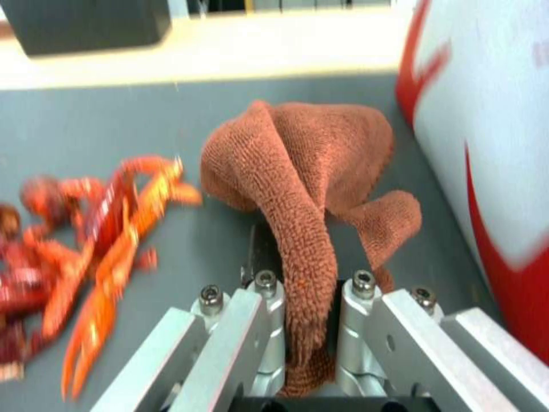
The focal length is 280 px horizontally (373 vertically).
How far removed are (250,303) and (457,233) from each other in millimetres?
179

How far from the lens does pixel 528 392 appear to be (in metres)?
0.06

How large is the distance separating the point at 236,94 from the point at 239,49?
0.13 metres

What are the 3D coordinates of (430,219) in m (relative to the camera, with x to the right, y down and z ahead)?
(0.115, 0.004, 0.205)

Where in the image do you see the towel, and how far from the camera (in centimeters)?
[312, 171], 13.2 centimeters

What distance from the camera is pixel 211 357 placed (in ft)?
0.21

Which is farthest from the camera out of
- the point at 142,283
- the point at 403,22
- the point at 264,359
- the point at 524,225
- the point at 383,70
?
the point at 403,22

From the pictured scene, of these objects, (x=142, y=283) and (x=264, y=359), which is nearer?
(x=264, y=359)

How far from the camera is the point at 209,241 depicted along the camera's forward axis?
20.4cm

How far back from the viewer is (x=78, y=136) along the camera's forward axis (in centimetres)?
30.5

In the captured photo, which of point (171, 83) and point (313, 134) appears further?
point (171, 83)

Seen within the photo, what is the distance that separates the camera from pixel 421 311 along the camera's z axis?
0.246 feet

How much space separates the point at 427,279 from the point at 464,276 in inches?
0.90

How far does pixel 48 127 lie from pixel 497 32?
1.361 ft

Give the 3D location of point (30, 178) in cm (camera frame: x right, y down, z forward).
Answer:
(-22.9, -2.4, 26.1)

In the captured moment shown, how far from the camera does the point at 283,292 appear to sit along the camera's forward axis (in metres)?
0.09

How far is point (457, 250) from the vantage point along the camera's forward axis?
18.7cm

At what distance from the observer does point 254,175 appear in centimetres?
12.3
